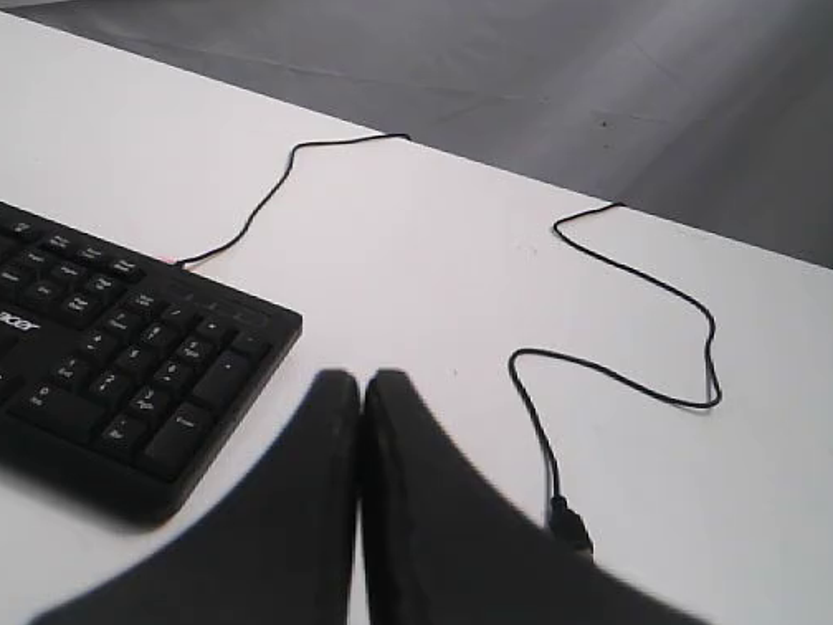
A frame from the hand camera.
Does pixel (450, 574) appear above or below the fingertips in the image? below
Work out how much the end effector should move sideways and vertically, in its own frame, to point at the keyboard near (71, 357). 122 millimetres left, 100 millimetres down
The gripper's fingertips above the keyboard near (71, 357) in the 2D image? no
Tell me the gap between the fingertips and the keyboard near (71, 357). 272 millimetres
